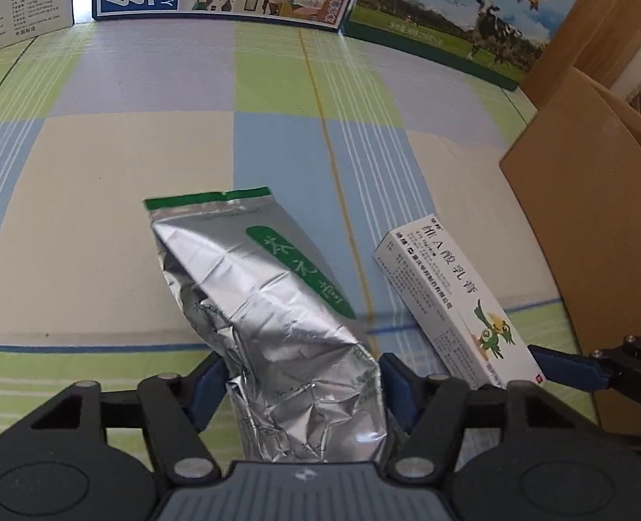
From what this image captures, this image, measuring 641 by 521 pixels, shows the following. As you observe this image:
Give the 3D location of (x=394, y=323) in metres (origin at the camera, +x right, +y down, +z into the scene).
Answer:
(0.042, 0.036, 0.209)

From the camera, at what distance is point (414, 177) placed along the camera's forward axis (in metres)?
0.280

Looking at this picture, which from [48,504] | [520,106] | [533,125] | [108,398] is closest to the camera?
[48,504]

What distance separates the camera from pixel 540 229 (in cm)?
28.9

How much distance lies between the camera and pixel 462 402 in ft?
0.279

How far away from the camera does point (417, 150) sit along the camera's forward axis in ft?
0.989

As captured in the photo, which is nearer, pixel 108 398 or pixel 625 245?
pixel 108 398

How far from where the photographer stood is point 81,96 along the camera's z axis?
22.8cm

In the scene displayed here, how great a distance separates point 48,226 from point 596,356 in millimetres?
314

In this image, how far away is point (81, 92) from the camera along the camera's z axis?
0.756ft

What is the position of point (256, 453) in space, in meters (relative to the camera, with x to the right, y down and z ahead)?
(-0.023, 0.069, 0.121)

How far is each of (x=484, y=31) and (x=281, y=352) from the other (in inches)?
18.29

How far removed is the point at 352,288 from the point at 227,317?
99 millimetres

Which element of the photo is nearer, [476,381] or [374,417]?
[374,417]

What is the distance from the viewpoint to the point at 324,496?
0.053m

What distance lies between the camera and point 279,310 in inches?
5.03

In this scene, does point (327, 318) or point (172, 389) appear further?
point (327, 318)

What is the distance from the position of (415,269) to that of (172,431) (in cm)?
15.7

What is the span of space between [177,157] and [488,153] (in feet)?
0.938

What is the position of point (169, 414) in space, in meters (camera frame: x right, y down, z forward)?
(-0.034, 0.035, 0.076)

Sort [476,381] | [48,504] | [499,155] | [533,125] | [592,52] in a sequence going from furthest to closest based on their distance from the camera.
1. [592,52]
2. [499,155]
3. [533,125]
4. [476,381]
5. [48,504]

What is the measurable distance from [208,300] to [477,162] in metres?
0.291

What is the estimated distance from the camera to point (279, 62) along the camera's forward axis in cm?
31.5
